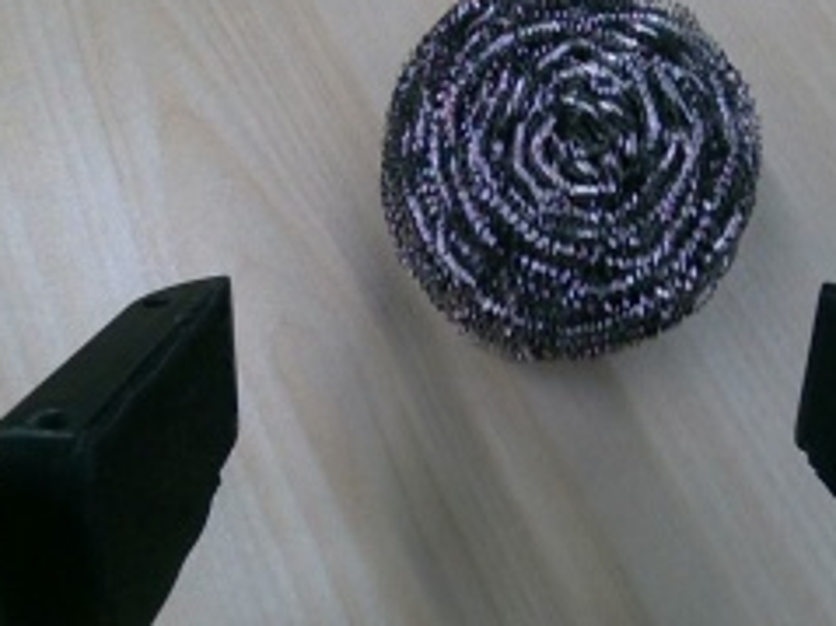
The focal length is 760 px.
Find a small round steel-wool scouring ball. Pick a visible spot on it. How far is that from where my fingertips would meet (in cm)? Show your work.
Where the fingertips would meet: at (503, 306), depth ≈ 11.2 cm
Small round steel-wool scouring ball: at (571, 152), depth ≈ 11.2 cm
Ahead = object depth - fingertip depth = 11.2 - 11.2 = 0.0 cm
Right of the fingertips ≈ 1.0 cm
Down from the fingertips ≈ -2.3 cm
Straight-line distance = √(ahead² + right² + down²) = √(0.0² + 1.0² + (-2.3)²) = 2.5 cm
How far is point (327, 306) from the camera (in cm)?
14.7
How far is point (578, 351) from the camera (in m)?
0.118
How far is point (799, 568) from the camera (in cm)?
13.3
